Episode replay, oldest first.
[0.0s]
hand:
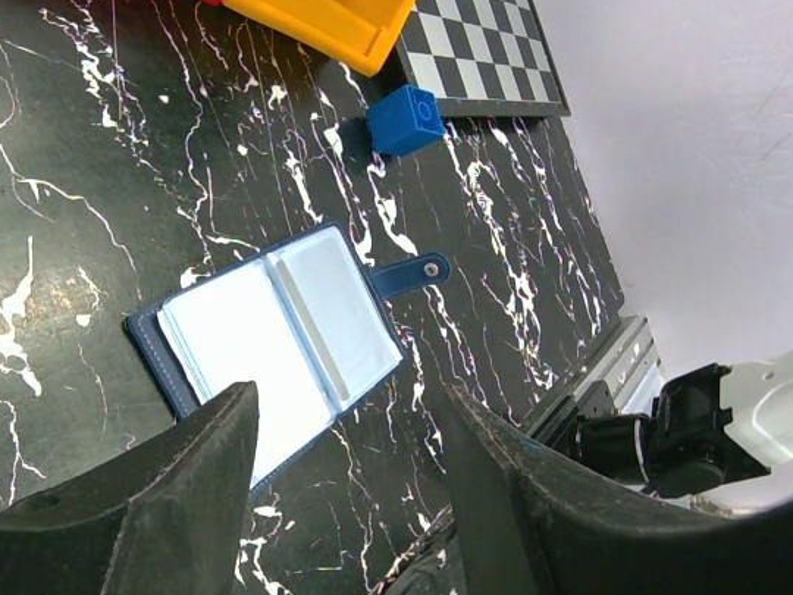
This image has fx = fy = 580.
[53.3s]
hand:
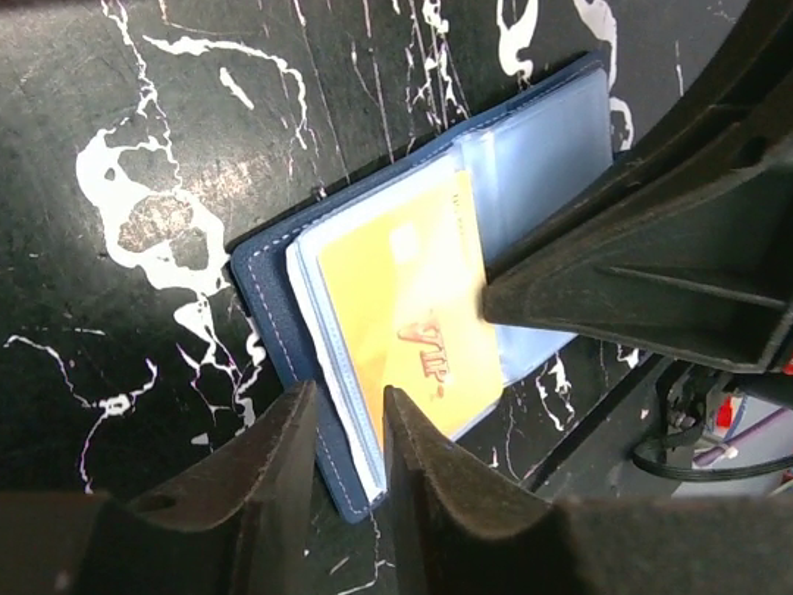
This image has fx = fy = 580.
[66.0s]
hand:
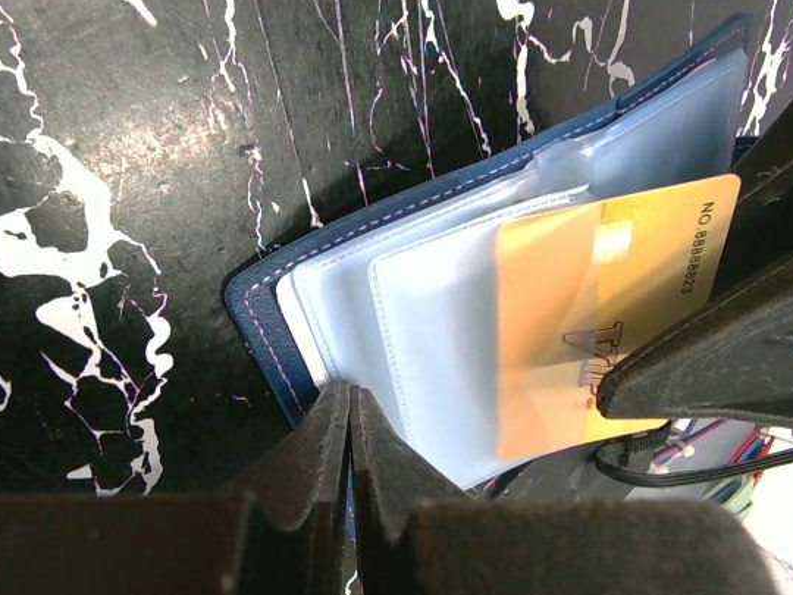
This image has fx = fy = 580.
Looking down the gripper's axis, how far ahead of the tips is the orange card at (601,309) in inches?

0.4 in

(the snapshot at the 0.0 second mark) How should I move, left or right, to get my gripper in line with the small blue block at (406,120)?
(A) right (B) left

A

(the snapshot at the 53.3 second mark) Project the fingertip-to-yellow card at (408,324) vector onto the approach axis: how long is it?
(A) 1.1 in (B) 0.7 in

A

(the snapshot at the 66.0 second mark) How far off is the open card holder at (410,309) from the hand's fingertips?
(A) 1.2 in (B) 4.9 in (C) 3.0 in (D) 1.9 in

A

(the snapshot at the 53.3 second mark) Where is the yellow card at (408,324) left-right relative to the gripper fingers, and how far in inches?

0.7 in right

